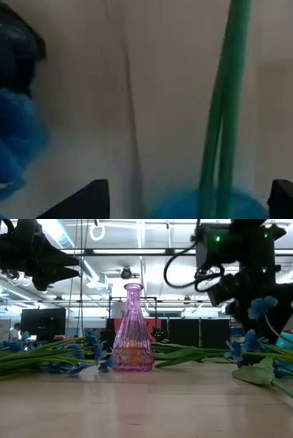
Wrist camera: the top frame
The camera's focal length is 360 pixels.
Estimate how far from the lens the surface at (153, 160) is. 13.4 cm
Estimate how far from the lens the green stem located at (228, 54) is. 12.3 cm
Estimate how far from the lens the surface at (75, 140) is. 13.0 cm
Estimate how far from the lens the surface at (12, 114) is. 9.6 cm
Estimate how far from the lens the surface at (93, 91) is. 12.5 cm
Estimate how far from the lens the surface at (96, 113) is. 12.8 cm
